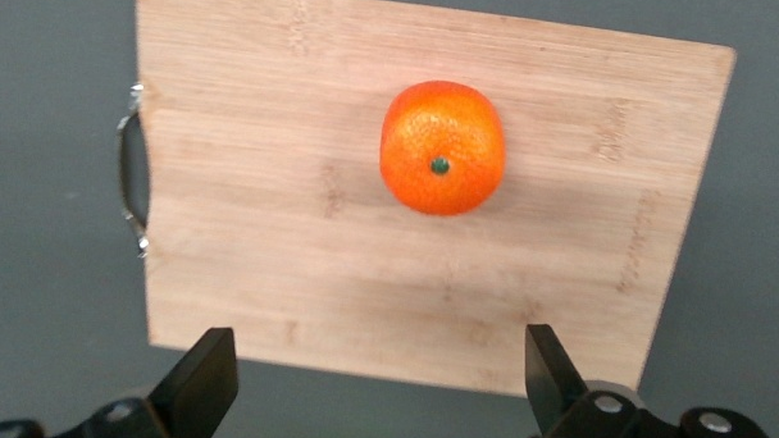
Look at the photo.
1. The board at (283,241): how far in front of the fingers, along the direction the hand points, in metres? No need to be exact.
0.15 m
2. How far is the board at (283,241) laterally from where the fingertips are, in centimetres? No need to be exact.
Left 7 cm
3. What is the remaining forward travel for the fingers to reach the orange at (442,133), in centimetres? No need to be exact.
8 cm
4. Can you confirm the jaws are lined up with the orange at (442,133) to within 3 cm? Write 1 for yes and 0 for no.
0
